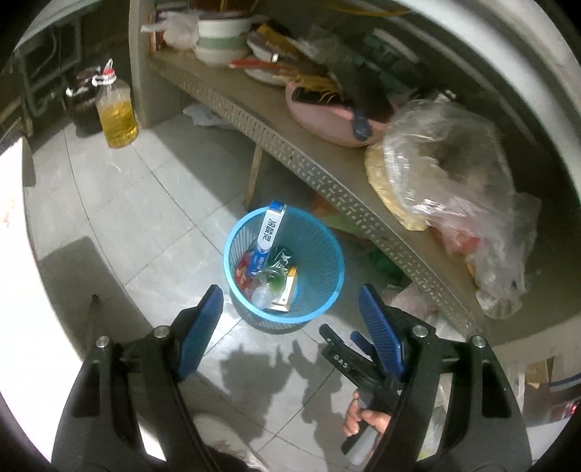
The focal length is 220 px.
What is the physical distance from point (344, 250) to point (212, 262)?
42.6cm

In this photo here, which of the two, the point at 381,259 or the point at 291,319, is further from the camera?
the point at 381,259

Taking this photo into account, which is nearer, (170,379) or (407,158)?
(170,379)

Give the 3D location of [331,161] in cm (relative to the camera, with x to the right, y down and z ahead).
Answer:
(7.0, -12.7, 38.8)

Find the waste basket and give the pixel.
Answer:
(336, 276)

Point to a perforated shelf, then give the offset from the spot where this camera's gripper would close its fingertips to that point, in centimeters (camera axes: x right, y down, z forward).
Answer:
(327, 178), offset (6.1, -12.8, 25.2)

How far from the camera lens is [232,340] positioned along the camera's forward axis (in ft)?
1.726

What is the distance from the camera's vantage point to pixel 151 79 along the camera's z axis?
0.587m

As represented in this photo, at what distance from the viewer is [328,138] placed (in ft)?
1.299

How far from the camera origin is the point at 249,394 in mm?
465

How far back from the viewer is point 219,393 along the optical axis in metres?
0.445

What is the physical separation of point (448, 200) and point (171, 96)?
103.3cm

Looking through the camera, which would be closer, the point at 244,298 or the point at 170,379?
the point at 170,379

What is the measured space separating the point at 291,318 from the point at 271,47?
0.509 m

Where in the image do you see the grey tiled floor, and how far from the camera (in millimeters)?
(146,232), 585 millimeters

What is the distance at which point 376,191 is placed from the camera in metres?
0.378

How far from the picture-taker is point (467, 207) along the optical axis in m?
0.176

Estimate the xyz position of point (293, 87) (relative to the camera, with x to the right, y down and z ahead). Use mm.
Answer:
(2, -238, 314)

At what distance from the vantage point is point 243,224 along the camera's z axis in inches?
17.79

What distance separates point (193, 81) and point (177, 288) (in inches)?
22.15
